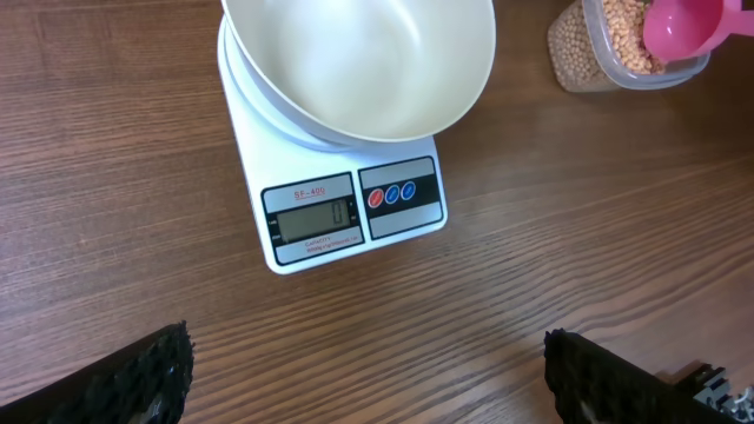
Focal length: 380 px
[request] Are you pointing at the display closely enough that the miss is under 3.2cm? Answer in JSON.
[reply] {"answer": false}
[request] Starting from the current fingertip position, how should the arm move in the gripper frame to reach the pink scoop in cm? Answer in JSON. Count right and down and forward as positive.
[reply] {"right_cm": 26.5, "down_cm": -7.4, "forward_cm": 29.0}
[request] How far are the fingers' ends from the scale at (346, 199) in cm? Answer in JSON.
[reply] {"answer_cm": 19.6}
